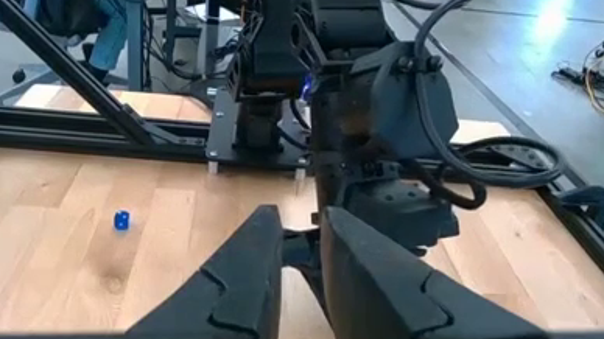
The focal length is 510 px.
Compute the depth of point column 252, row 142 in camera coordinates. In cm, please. Approximately 62.4 cm
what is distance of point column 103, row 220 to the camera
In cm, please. Approximately 50.8 cm
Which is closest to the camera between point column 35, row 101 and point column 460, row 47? Point column 35, row 101
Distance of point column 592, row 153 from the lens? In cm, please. Approximately 273.3 cm
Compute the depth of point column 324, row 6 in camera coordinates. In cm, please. Approximately 40.0 cm
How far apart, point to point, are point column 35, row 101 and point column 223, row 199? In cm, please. Approximately 33.5 cm
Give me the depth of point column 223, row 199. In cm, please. Approximately 57.0 cm
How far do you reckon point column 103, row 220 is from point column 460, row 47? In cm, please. Approximately 382.9 cm
